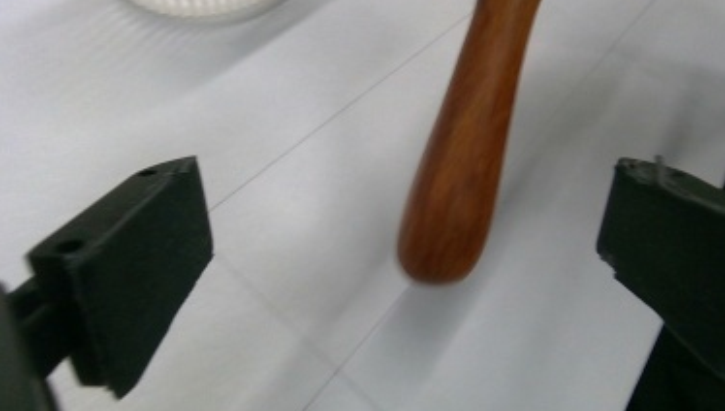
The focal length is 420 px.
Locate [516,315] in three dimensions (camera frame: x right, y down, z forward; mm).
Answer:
(73, 52, 195)

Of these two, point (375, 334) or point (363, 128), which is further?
point (363, 128)

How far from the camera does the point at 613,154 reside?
25.4 centimetres

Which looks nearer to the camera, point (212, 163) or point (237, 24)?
point (212, 163)

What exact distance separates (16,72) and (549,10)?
33.9 centimetres

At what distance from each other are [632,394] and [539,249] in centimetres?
7.7

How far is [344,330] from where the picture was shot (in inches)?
7.10

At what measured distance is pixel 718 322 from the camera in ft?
0.209

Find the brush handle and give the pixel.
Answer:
[464,136]

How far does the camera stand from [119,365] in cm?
6.6

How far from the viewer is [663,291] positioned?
0.241 ft

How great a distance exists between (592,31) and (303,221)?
0.266 meters

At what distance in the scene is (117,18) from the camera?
0.245 m

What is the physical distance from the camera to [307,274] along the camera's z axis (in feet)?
0.623

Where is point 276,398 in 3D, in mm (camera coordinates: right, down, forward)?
(-34, 76, 164)

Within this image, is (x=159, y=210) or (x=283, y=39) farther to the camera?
(x=283, y=39)

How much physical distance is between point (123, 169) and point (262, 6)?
135mm

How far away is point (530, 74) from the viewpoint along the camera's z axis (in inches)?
10.84
